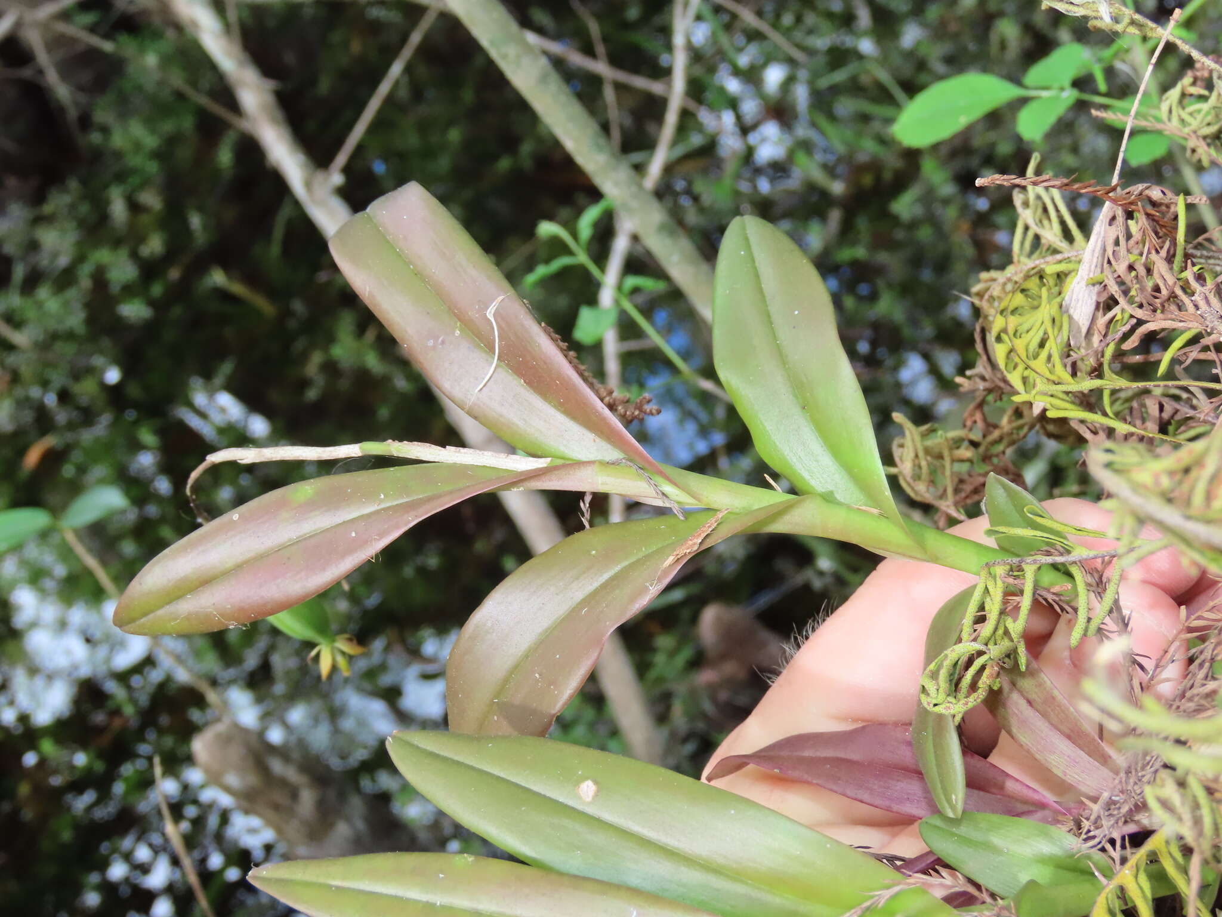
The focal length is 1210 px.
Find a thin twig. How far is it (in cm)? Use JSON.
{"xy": [1095, 245], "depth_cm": 24.8}
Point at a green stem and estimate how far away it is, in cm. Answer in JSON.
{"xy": [741, 497], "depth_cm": 25.4}
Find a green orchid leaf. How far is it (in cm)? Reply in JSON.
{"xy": [291, 545], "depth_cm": 24.7}
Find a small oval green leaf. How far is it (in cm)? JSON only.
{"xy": [793, 368], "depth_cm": 26.5}
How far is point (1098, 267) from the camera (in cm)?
25.0
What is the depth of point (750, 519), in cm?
24.4
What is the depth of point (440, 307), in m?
0.262
